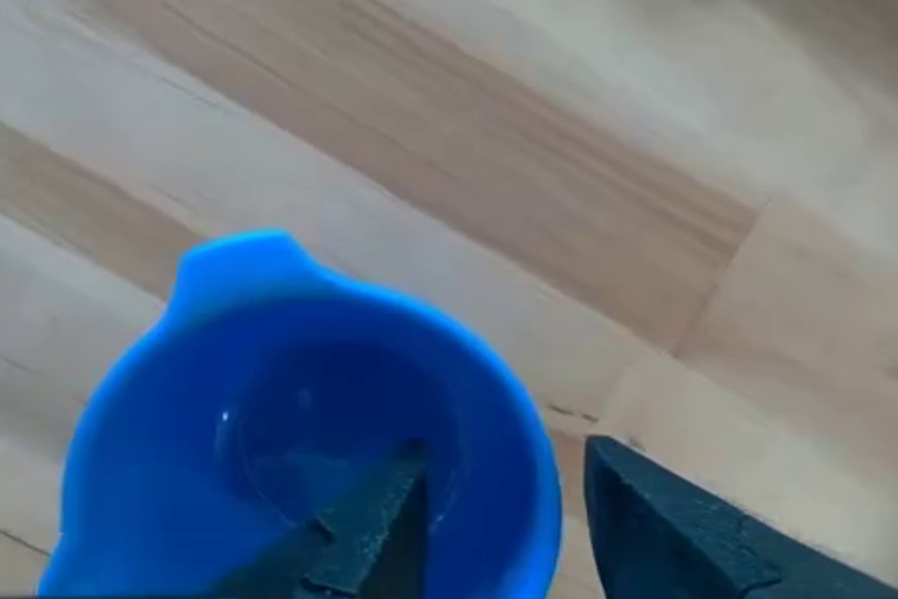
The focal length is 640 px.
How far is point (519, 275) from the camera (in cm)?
14.1
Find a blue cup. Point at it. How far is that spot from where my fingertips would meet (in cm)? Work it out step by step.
Where the fingertips would meet: at (515, 463), depth ~ 10.9 cm
Blue cup: at (296, 368), depth ~ 13.1 cm
Ahead = object depth - fingertip depth = 13.1 - 10.9 = 2.2 cm
Right of the fingertips ~ -4.3 cm
Down from the fingertips ~ -1.6 cm
Distance = sqrt(ahead**2 + right**2 + down**2) = sqrt(2.2**2 + (-4.3)**2 + (-1.6)**2) = 5.1 cm
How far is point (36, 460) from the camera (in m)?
0.141
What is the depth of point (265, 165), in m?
0.133
